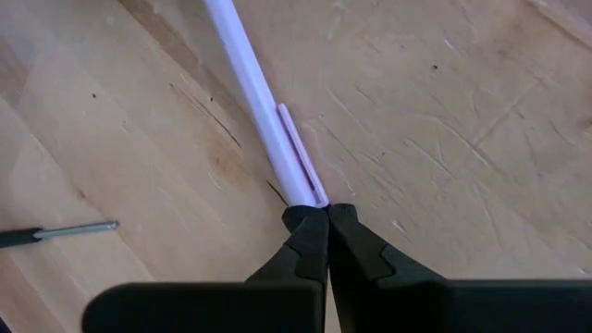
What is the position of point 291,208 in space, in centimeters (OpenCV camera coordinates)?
(-0.3, 1.2, 8.8)

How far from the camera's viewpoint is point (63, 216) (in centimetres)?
11.7

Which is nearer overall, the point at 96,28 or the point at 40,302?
the point at 96,28

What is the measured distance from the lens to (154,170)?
0.327 ft

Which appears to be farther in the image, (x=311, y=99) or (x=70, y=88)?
(x=70, y=88)

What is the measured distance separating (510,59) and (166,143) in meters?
0.10

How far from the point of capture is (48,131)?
0.11 meters

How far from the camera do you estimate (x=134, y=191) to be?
0.341ft

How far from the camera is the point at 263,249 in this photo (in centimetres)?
9.5

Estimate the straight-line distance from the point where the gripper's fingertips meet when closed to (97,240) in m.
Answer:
0.09

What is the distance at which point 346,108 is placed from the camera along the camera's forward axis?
78 millimetres

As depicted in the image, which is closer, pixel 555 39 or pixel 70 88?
pixel 555 39

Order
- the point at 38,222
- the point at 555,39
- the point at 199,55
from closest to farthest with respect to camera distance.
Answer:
1. the point at 555,39
2. the point at 199,55
3. the point at 38,222

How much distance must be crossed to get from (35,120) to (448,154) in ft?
0.46

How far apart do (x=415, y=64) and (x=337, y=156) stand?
30 mm

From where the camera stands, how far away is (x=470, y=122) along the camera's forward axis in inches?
2.78

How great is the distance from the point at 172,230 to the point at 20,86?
3.05 inches

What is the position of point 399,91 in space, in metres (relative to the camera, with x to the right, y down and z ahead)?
(0.024, -0.019, 0.074)

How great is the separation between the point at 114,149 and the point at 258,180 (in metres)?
0.05

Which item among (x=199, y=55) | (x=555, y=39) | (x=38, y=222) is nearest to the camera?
(x=555, y=39)

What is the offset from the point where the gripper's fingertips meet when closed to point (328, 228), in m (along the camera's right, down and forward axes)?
(-0.003, -0.001, -0.024)

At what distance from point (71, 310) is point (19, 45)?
0.11 meters

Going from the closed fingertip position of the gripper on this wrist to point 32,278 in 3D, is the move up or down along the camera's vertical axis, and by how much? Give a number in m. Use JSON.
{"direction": "down", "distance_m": 0.031}

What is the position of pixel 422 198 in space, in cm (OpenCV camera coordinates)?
(3.0, 0.8, 7.4)

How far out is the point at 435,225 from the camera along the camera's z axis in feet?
0.24

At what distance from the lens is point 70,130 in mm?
106

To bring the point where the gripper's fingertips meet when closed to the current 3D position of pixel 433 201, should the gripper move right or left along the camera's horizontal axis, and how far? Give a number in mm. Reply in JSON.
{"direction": "right", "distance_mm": 22}
